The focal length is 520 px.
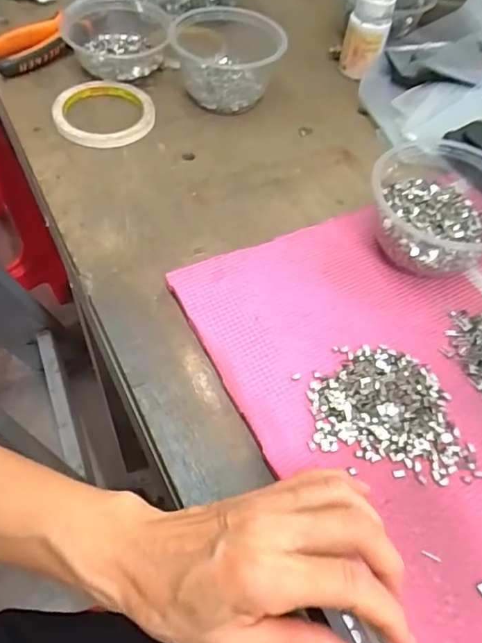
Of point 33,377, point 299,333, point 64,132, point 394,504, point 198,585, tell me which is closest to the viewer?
point 198,585

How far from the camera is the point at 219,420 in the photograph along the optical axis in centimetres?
35.2

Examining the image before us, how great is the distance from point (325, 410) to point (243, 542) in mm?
127

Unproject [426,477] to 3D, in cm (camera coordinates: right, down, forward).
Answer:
(11.5, 9.7, 32.9)

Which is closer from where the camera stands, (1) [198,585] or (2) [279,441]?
(1) [198,585]

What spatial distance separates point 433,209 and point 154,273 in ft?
0.756

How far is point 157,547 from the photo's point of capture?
257mm

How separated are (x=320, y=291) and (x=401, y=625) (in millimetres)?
234

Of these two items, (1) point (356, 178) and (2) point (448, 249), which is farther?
(1) point (356, 178)

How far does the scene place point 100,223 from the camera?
440mm

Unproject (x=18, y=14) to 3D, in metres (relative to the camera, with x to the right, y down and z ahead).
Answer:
(-0.271, -0.372, 0.625)

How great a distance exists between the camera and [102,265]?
0.416 meters

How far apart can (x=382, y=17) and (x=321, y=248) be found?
29.2 cm

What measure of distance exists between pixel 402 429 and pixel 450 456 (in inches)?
1.32

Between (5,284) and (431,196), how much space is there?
70.1 centimetres

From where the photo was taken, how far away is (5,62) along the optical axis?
53.1cm

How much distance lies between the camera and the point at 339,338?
1.251 ft

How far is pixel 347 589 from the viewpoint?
22.6 cm

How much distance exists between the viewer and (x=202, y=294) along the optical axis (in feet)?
1.284

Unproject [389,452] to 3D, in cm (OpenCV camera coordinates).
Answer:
(9.4, 8.3, 33.5)

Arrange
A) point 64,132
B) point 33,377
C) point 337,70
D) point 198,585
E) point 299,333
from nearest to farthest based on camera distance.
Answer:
point 198,585, point 299,333, point 64,132, point 337,70, point 33,377

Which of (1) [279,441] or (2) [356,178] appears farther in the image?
(2) [356,178]

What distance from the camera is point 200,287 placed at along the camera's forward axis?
39.4 cm
